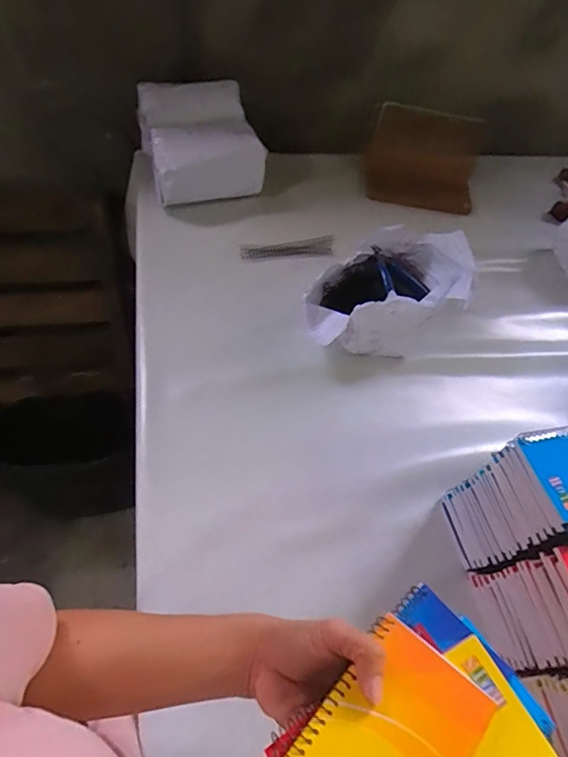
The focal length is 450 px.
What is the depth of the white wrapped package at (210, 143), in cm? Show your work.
Edge pixels: (142, 147), (265, 147)
Actual span ≈ 22.1 cm
Span in pixels = 265 - 142 = 123 px
Distance from the camera = focal length · actual span / span in pixels = 450 · 22.1 / 123 = 80.9 cm
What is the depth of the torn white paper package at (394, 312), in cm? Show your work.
Edge pixels: (323, 346), (460, 231)
Actual span ≈ 27.1 cm
Span in pixels = √((460 - 323)² + (346 - 231)²) = 179 px
Distance from the camera = focal length · actual span / span in pixels = 450 · 27.1 / 179 = 68.1 cm
